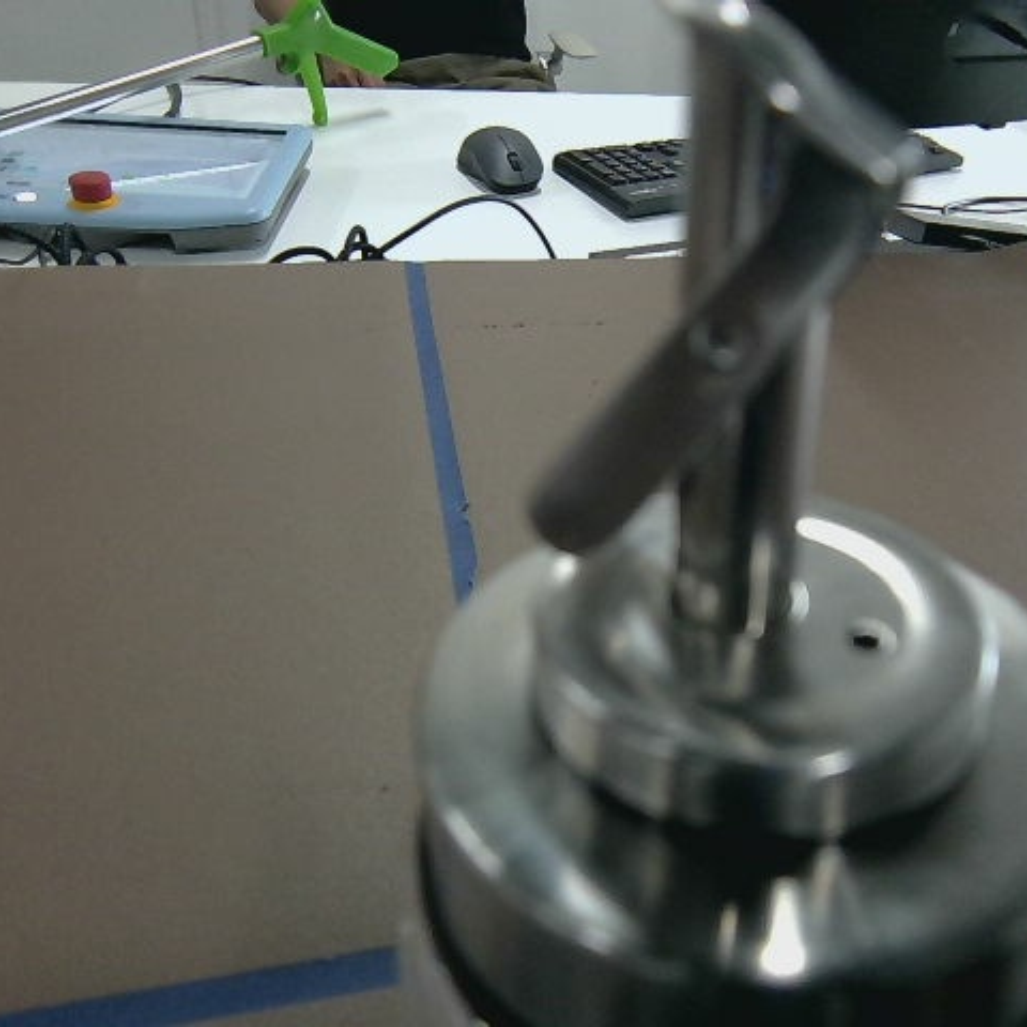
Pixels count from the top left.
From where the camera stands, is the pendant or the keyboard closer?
Pretty sure it's the pendant.
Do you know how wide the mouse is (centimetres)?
My estimate is 8.2 centimeters.
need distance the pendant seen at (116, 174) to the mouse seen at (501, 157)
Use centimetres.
Around 33.0 centimeters.
